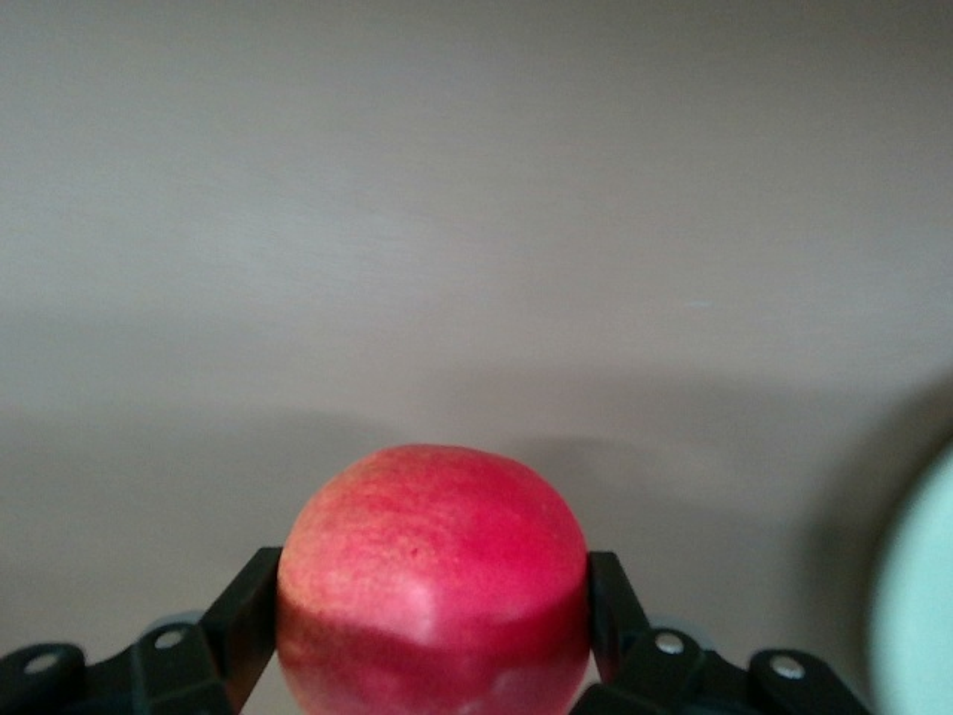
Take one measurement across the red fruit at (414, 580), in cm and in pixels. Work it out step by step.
True span ~ 7.0 cm
Endpoints: (279, 580), (585, 580)
Span in pixels = 585 - 279 = 306 px
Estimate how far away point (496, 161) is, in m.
0.243
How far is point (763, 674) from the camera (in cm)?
9.8
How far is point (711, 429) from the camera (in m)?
0.243
